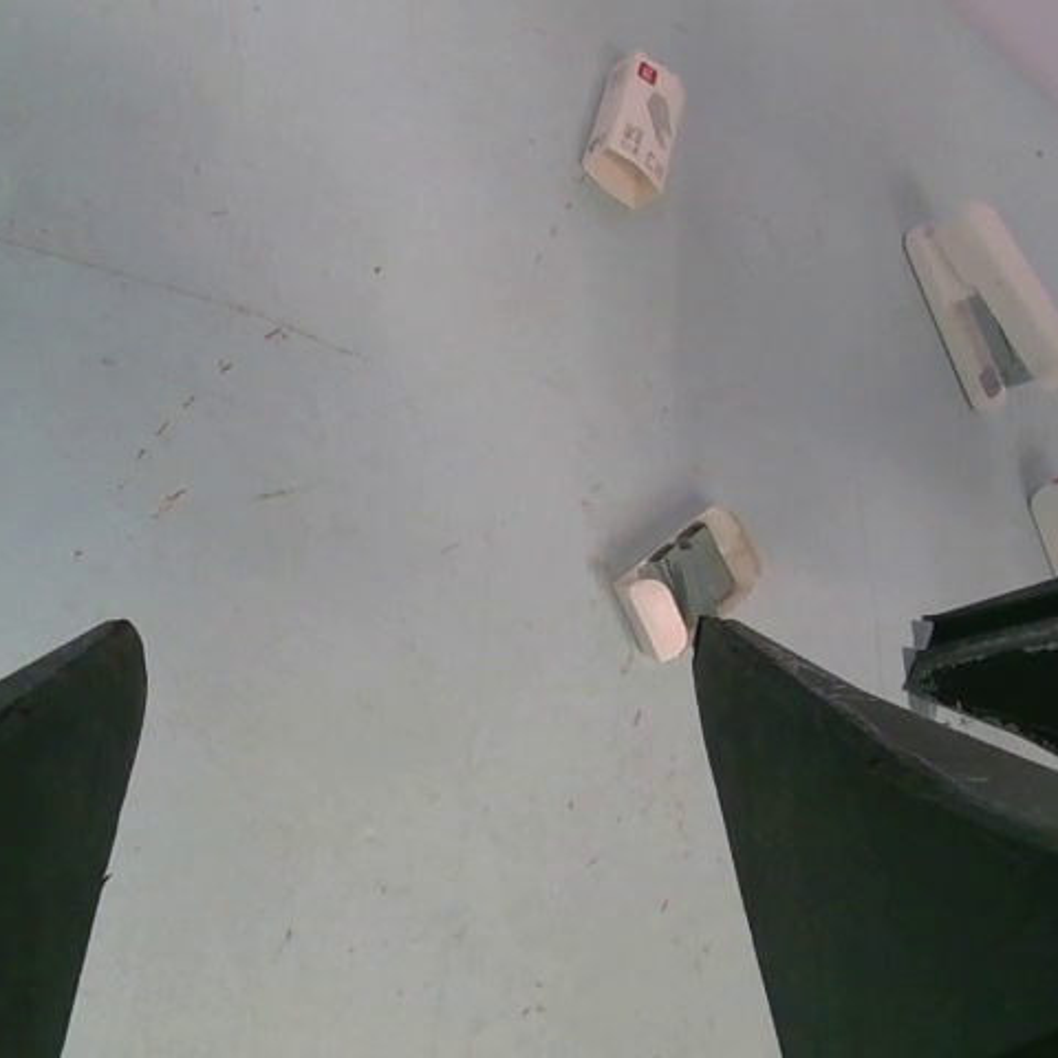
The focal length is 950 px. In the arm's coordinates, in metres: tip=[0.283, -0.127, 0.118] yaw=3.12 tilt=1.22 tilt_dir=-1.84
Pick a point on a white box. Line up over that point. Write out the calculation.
White box: pixel (640, 109)
Where the gripper would land: (175, 697)
Error right in the image ~ 0.158 m
Error up in the image ~ 0.228 m
Image right, in the arm's axes = (cos(yaw), sin(yaw)) = (cos(3.12), sin(3.12)) = (-1.000, 0.022)
Image up, in the arm's axes = (-sin(yaw), cos(yaw)) = (-0.022, -1.000)
Move = error right * image right + error up * image up = 0.158 * (-1.000, 0.022) + 0.228 * (-0.022, -1.000) = (-0.163, -0.225) m
Target = tip + move = (0.283, -0.127) + (-0.163, -0.225) = (0.120, -0.352) m
Distance to move = sqrt((-0.163)**2 + (-0.225)**2) = 0.278 m
Already lined up (within 0.02 m)? 0.278 >= 0.02, so no
